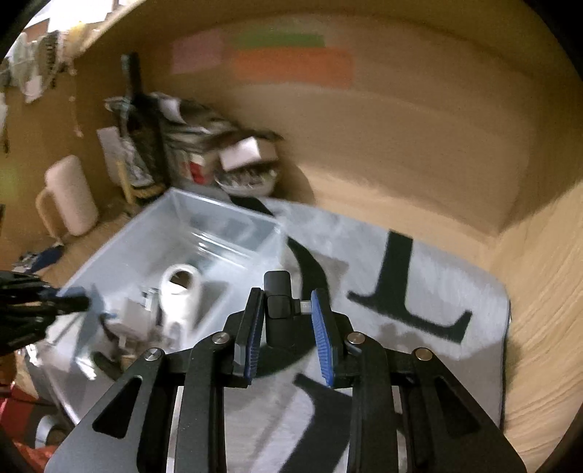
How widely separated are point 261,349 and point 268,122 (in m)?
0.354

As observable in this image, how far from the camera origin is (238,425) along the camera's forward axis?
14.0 cm

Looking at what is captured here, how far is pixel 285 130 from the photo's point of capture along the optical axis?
0.356 meters

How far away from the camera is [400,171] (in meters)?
0.311

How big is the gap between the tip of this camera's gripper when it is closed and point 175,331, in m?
0.124

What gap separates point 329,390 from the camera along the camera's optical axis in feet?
0.550

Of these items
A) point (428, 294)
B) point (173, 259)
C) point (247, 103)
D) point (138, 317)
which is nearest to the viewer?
point (138, 317)

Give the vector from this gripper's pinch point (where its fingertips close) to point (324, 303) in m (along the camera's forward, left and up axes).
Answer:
(-0.026, -0.017, 0.007)

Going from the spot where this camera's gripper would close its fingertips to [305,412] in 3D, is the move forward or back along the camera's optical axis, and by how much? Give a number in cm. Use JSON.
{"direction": "forward", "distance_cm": 2.3}

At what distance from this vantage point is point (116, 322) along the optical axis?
0.477ft

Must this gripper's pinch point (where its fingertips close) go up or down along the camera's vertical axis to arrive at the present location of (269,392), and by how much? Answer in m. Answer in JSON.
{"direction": "down", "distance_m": 0.097}

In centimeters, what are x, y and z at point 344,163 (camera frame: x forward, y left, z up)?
(34.8, -9.7, 12.8)

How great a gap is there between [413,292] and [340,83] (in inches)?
12.24

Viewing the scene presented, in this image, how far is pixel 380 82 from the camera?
24.2 centimetres

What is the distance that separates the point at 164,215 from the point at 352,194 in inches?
11.77

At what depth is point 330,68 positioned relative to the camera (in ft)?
0.846

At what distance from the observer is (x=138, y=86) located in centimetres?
22.1

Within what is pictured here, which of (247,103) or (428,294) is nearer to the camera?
(428,294)

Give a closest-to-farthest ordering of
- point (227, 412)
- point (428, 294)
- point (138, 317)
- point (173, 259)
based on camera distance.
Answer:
point (227, 412)
point (138, 317)
point (428, 294)
point (173, 259)

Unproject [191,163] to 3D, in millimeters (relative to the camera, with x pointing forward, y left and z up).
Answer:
(341, 160, 131)

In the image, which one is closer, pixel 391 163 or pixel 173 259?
pixel 173 259

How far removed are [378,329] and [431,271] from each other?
0.126 m

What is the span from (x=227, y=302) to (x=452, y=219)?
36.8 cm

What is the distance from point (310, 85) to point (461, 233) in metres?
0.356

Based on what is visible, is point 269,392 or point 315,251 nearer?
point 269,392

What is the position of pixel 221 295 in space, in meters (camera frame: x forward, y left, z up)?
(0.240, 0.072, -0.061)

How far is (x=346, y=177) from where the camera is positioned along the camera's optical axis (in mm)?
361
